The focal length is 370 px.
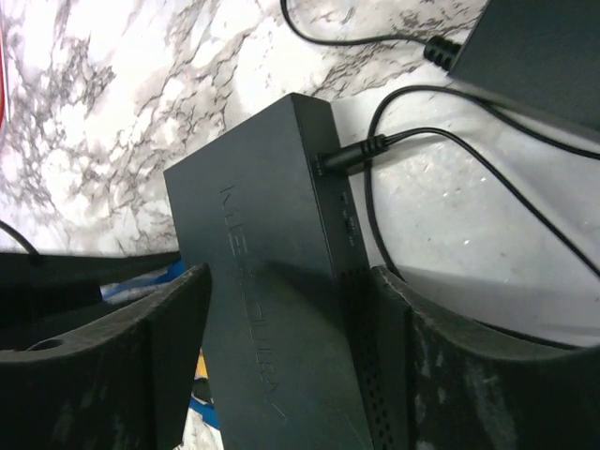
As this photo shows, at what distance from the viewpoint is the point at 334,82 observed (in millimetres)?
156

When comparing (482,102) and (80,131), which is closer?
(482,102)

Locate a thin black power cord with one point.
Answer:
[361, 155]

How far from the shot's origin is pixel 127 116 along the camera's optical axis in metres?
0.276

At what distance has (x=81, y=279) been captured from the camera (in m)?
0.220

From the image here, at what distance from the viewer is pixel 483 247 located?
12.5 centimetres

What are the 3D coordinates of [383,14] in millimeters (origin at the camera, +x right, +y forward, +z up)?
(31, 139, 81)

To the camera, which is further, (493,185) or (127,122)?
(127,122)

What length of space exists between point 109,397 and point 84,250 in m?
0.338

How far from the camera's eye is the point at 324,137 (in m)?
0.147

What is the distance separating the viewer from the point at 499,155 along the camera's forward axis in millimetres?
119

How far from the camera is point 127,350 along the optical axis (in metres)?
0.080

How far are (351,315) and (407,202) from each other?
4.8 centimetres

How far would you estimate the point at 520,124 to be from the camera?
0.369 ft

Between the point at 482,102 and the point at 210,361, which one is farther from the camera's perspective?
the point at 210,361

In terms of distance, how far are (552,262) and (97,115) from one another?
337 millimetres

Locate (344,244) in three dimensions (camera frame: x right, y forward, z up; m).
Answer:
(0.016, 0.142, -0.006)

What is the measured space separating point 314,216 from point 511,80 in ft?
0.244
